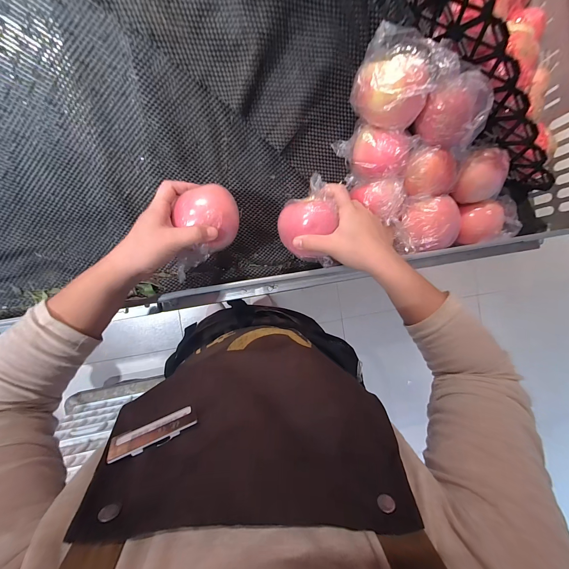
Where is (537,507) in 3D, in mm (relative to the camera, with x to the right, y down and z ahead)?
(183, 162, 197)

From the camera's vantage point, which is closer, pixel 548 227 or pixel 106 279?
pixel 106 279

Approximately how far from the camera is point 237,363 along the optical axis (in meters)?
0.299

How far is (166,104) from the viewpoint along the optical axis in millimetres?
372

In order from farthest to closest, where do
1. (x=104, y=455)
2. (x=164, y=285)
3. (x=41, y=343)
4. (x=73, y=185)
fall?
(x=164, y=285)
(x=73, y=185)
(x=41, y=343)
(x=104, y=455)

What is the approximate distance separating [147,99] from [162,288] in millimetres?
284

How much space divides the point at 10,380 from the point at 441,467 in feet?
1.299

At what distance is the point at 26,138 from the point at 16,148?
21mm

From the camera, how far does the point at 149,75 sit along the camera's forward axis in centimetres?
35.5

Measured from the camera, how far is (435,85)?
318 millimetres

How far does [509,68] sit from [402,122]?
0.127 metres

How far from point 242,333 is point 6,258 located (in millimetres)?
397

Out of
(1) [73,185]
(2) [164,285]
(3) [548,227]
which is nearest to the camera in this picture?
(1) [73,185]

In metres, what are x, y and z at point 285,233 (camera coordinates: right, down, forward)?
(0.002, -0.073, 0.394)

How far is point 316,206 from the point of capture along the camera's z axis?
0.364 metres

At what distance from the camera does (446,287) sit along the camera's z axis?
1717 millimetres

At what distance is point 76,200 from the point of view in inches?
16.19

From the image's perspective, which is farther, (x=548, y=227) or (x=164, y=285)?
(x=548, y=227)

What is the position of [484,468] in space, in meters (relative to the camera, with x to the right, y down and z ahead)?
(0.160, 0.148, 0.218)

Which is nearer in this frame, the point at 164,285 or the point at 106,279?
the point at 106,279

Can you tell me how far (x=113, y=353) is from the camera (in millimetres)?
1302

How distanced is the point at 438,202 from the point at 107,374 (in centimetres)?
152.4

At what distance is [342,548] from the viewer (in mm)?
173
